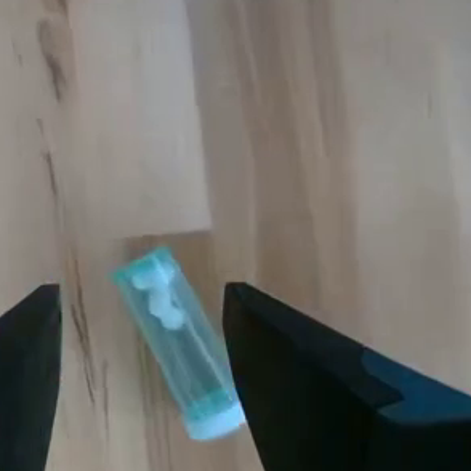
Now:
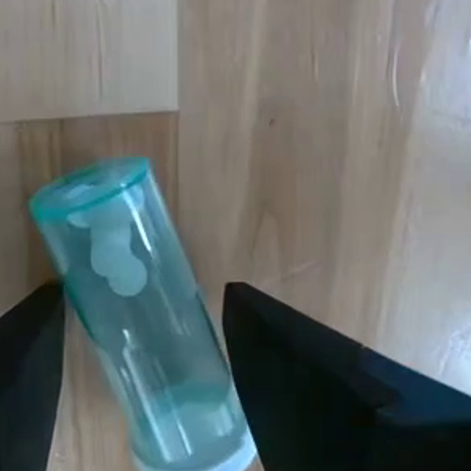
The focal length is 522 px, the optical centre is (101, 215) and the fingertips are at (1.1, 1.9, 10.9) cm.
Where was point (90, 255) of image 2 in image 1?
[148, 306]
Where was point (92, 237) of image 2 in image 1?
[148, 295]
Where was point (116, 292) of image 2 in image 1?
[164, 327]
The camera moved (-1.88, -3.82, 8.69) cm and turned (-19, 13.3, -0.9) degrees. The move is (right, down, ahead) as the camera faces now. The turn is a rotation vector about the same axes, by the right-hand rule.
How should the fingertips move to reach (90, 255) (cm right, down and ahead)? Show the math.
In image 1: (148, 306)
Lens distortion: small
Corrected for the turn = (148, 306) rotated by (19, -13.3, 0.9) degrees = (25, 130)
Shift in y = 130 − 255 = -125 px
Pixels from centre = 130 − 215 = -85 px
Depth = (focal length × move down − pixels from centre × move ahead) ÷ shift = (522 × (-3.82) − (-85) × 8.69) ÷ (-125) = (-1994.04 − (-738.65)) ÷ (-125) = -1255.39 ÷ (-125) = 10.0 cm
Right of the camera = (x − centre x) × depth ÷ focal length = (90 − 101) × 10.0 ÷ 522 = -0.2 cm
Down from the camera = (y − centre y) × depth ÷ focal length = (255 − 215) × 10.0 ÷ 522 = 0.8 cm
From the fingertips = (right, down, depth) − fingertips = (-0.2, 0.8, 10.0) − (1.1, 1.9, 10.9) = (-1.3, -1.1, -0.9) cm
Would closing now pinch that exact spot? maybe
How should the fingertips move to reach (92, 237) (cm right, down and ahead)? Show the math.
In image 1: (148, 295)
Lens distortion: small
Corrected for the turn = (148, 295) rotated by (19, -13.3, 0.9) degrees = (25, 119)
Shift in y = 119 − 237 = -118 px
Pixels from centre = 119 − 215 = -96 px
Depth = (focal length × move down − pixels from centre × move ahead) ÷ shift = (522 × (-3.82) − (-96) × 8.69) ÷ (-118) = (-1994.04 − (-834.24)) ÷ (-118) = -1159.8 ÷ (-118) = 9.8 cm
Right of the camera = (x − centre x) × depth ÷ focal length = (92 − 101) × 9.8 ÷ 522 = -0.2 cm
Down from the camera = (y − centre y) × depth ÷ focal length = (237 − 215) × 9.8 ÷ 522 = 0.4 cm
From the fingertips = (right, down, depth) − fingertips = (-0.2, 0.4, 9.8) − (1.1, 1.9, 10.9) = (-1.3, -1.5, -1.1) cm
Would closing now pinch that exact spot? maybe
